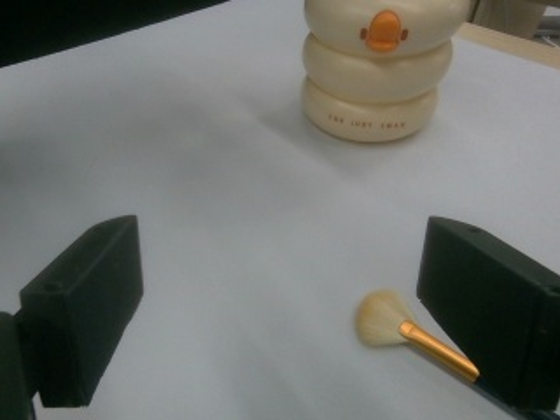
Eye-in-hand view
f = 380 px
[request] Tell me the distance from the viewpoint to the spot at pixel (20, 392). Use meters.
[reply] about 0.046 meters
[request] Which is at less depth: the spot at pixel (335, 324) or the spot at pixel (121, 88)?
[reply] the spot at pixel (335, 324)
[request] Okay, the spot at pixel (244, 97) versus the spot at pixel (398, 105): which one's closer to the camera?
[reply] the spot at pixel (398, 105)
[request] What distance is there between the spot at pixel (121, 88) and the spot at pixel (0, 340)? Use meters.
[reply] about 0.343 meters
[request] For the log: distance between the spot at pixel (398, 105) and the spot at pixel (244, 97)? Use meters.
[reply] about 0.136 meters
[request] What's the camera depth reading for the spot at pixel (202, 268)? Use meters.
[reply] about 0.209 meters
[request] How far from the camera would you say the spot at pixel (0, 340) is? Use meters.
[reply] about 0.055 meters
[request] Could you tell me how far apart the spot at pixel (20, 392) and the spot at pixel (202, 268) really are? Use meters.
[reply] about 0.164 meters
